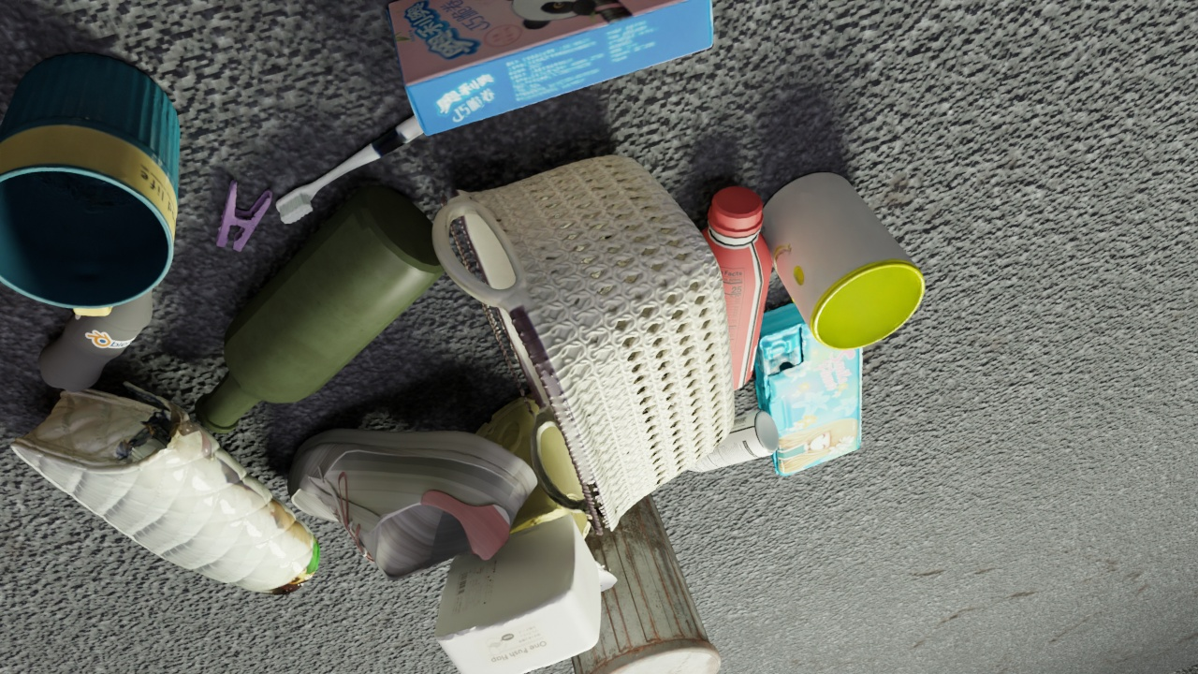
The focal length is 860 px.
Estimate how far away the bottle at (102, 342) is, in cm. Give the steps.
Endpoints: (148, 292), (59, 389)
Physical size ≈ 8.1 cm
Size in the image = sqrt((148 - 59)^2 + (389 - 292)^2) = 132 px
Distance from the camera = focal length * physical size / size in the image = 860 * 8.1 / 132 = 52.8 cm
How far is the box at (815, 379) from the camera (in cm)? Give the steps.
Endpoints: (790, 303), (790, 475)
Physical size ≈ 15.9 cm
Size in the image = 475 - 303 = 172 px
Distance from the camera = focal length * physical size / size in the image = 860 * 15.9 / 172 = 79.5 cm
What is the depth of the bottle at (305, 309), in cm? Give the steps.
Endpoints: (203, 426), (419, 209)
Physical size ≈ 19.8 cm
Size in the image = sqrt((419 - 203)^2 + (426 - 209)^2) = 306 px
Distance from the camera = focal length * physical size / size in the image = 860 * 19.8 / 306 = 55.6 cm
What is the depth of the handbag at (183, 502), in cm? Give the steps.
Endpoints: (56, 402), (304, 582)
Physical size ≈ 21.8 cm
Size in the image = sqrt((304 - 56)^2 + (582 - 402)^2) = 306 px
Distance from the camera = focal length * physical size / size in the image = 860 * 21.8 / 306 = 61.3 cm
